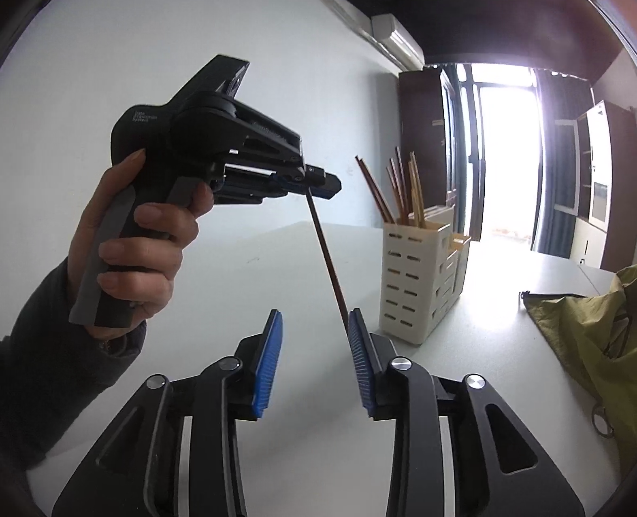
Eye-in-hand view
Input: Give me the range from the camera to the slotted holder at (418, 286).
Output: 0.289 meters, roughly.
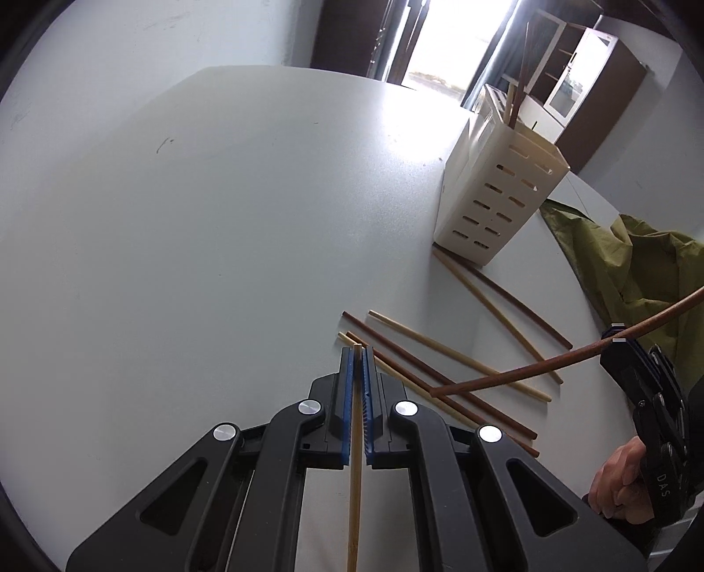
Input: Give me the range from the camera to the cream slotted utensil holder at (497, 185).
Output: 0.229 meters, roughly.
